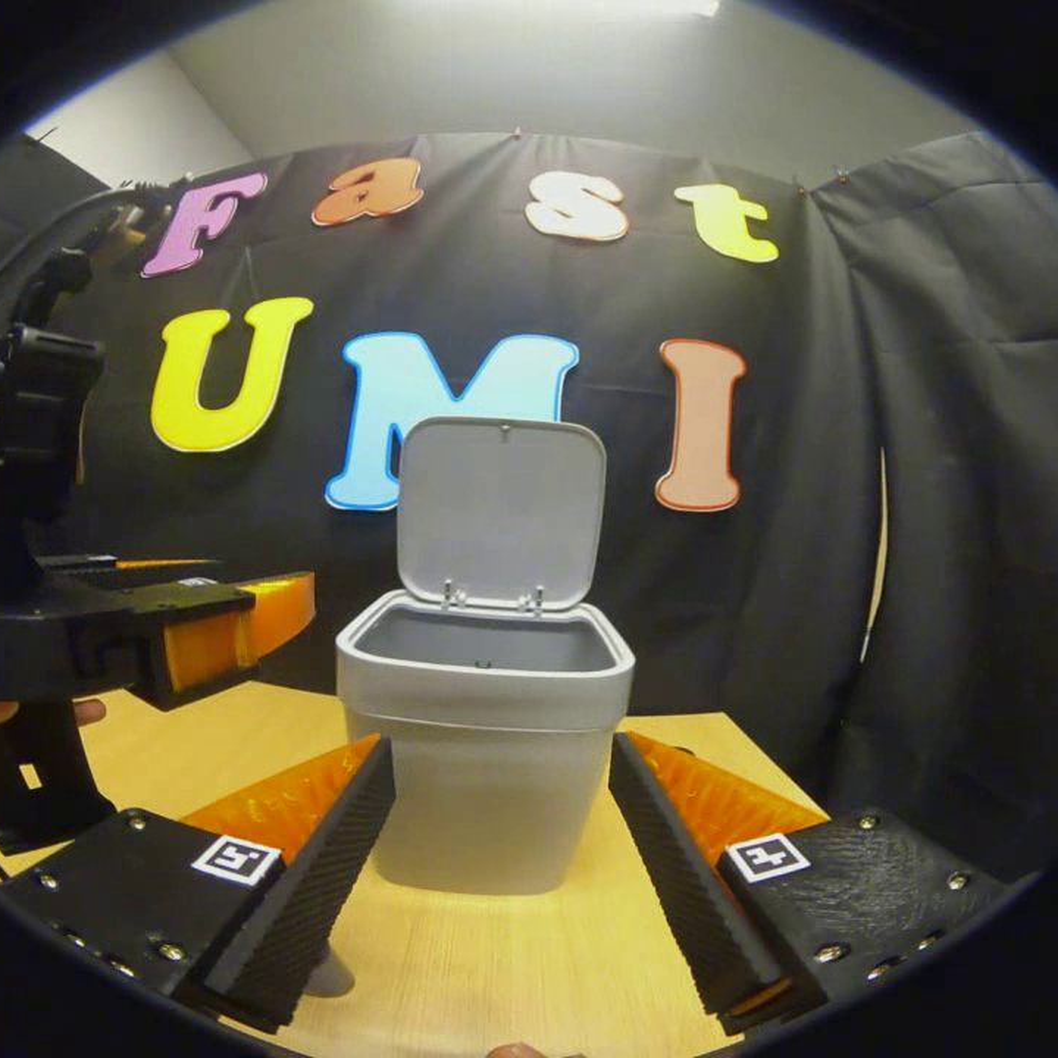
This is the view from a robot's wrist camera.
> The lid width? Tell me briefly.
Width-wise, the lid comes in at 7.6 inches.
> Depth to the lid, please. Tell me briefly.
The depth of the lid is 16.9 inches.
